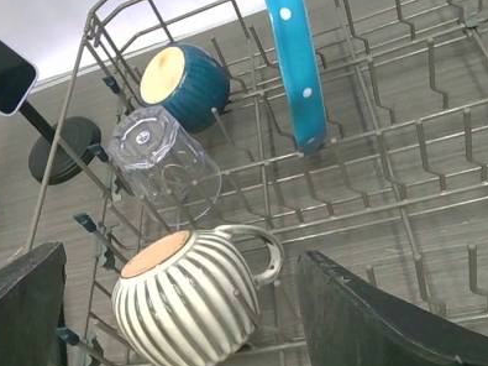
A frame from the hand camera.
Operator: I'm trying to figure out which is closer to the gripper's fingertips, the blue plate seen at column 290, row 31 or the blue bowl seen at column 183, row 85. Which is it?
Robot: the blue plate
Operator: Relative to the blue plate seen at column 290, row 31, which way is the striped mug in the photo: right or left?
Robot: left
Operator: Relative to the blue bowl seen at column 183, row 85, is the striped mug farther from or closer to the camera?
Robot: closer
